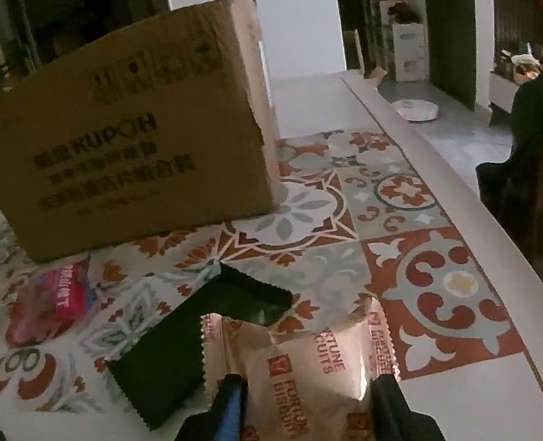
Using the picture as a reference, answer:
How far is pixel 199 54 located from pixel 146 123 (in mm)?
54

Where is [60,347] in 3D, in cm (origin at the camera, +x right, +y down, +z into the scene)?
(-13.5, 7.2, 19.4)

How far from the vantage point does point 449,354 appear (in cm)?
13.8

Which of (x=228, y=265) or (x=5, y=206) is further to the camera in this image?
(x=5, y=206)

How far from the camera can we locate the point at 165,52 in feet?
0.618

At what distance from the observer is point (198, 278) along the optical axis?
21.8cm

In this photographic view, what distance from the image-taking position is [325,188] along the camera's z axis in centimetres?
27.3

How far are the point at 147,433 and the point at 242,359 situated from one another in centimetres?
6.9

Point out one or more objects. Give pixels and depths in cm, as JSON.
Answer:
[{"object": "green packet", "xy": [190, 344], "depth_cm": 16.2}, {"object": "red packet", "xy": [55, 299], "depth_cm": 20.1}, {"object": "tan fortune biscuit packet", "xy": [304, 386], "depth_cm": 10.2}]

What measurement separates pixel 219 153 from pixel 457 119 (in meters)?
2.521

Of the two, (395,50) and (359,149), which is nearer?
(359,149)

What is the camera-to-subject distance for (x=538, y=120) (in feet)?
0.905

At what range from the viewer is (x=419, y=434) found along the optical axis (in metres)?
0.073

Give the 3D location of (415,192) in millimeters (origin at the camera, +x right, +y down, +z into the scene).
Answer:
(101, -22, 248)

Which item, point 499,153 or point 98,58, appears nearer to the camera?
point 98,58

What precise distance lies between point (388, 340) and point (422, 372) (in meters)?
0.033

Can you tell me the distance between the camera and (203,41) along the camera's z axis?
18.6 cm

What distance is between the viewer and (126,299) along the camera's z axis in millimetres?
217
